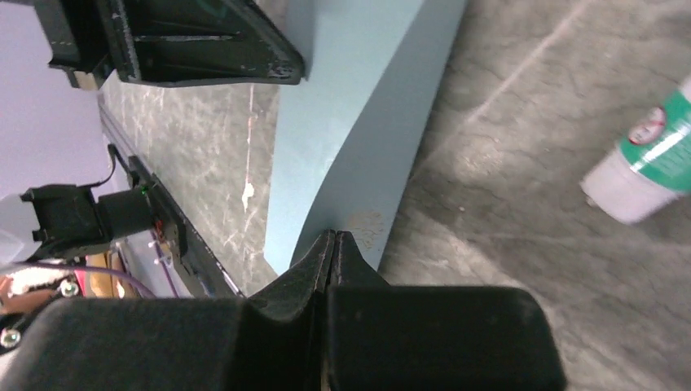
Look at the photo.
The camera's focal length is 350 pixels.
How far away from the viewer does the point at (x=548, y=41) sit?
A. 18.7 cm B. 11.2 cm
B.
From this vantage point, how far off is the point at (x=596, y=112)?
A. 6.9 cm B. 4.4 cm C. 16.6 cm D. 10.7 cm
D.
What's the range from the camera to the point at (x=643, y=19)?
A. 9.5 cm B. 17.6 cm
A.
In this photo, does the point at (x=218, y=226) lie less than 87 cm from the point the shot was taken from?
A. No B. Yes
B.
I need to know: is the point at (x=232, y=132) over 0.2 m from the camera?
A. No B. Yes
B.
